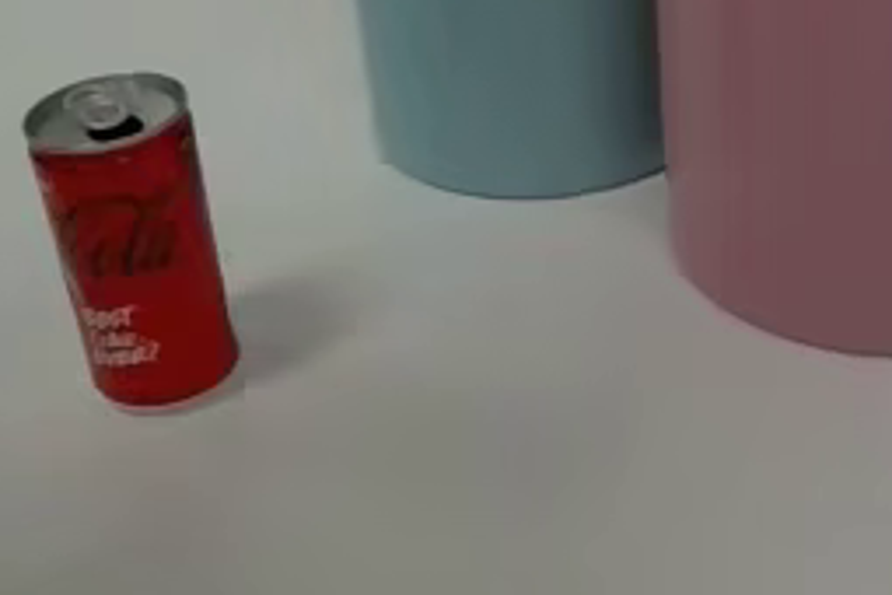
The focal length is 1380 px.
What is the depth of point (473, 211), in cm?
55.7
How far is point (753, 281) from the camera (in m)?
0.462
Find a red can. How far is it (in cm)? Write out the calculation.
Location: (124, 183)
Edge pixels: (97, 78), (177, 401)
Span in pixels = √((177 - 97)² + (401 - 78)²) = 333 px
Physical span ≈ 11.0 cm
Distance = focal length × physical span / span in pixels = 1380 × 11.0 / 333 = 45.6 cm
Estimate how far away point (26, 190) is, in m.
0.619
